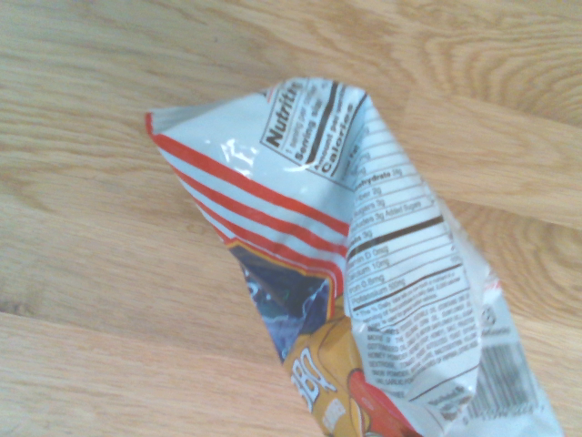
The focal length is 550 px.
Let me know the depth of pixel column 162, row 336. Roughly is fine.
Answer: ~267 mm.
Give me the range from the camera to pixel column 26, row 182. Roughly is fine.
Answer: ~259 mm.
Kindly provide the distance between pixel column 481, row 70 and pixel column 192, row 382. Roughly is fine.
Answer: ~210 mm.
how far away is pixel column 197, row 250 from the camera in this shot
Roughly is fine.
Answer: ~268 mm.
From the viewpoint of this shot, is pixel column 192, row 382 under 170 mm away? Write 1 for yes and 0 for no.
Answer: 0
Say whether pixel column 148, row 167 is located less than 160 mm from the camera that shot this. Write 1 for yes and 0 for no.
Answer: 0
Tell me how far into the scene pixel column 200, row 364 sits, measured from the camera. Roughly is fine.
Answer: ~269 mm.
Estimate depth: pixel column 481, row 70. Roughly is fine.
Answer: ~278 mm.
